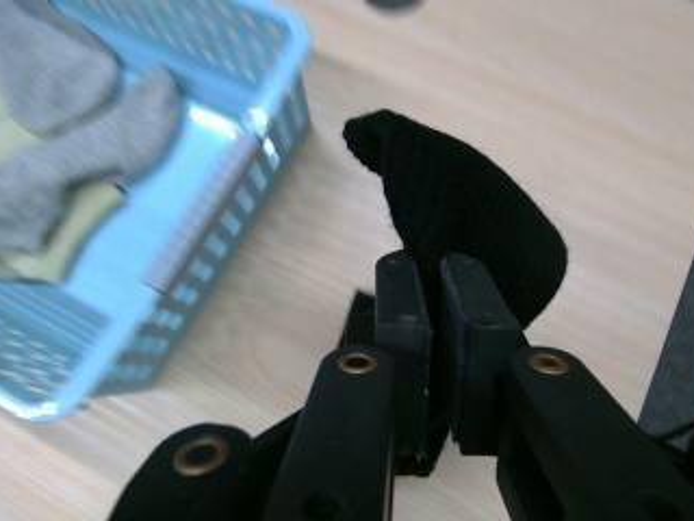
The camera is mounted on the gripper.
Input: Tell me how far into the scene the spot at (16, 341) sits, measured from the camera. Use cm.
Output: 25.1 centimeters
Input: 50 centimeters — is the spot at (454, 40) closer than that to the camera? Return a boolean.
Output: true
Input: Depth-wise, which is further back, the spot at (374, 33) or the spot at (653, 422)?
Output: the spot at (653, 422)
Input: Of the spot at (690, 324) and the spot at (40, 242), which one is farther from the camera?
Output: the spot at (690, 324)
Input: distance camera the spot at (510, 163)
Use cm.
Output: 28.9 centimeters
